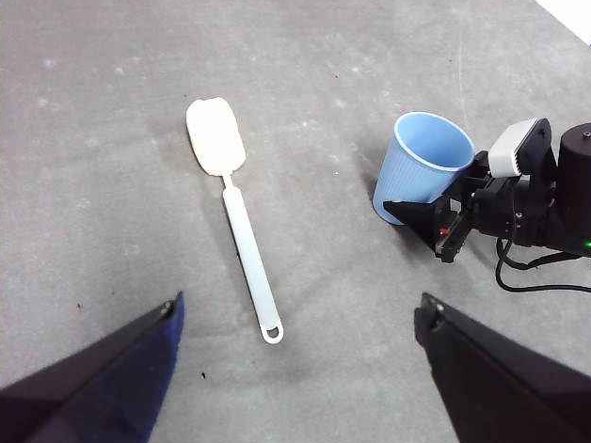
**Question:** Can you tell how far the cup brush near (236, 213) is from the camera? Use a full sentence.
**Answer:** The distance from the camera to the cup brush near (236, 213) is 43.4 cm.

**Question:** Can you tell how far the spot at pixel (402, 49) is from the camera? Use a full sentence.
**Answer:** The distance from the camera to the spot at pixel (402, 49) is 71.7 cm.

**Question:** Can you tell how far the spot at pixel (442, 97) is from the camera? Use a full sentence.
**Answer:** The distance from the camera to the spot at pixel (442, 97) is 66.1 cm.

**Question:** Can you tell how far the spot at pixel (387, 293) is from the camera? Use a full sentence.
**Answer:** The distance from the camera to the spot at pixel (387, 293) is 43.5 cm.

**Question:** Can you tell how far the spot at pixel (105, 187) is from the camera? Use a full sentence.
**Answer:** The distance from the camera to the spot at pixel (105, 187) is 44.6 cm.

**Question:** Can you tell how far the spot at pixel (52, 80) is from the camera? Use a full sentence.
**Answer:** The distance from the camera to the spot at pixel (52, 80) is 51.9 cm.

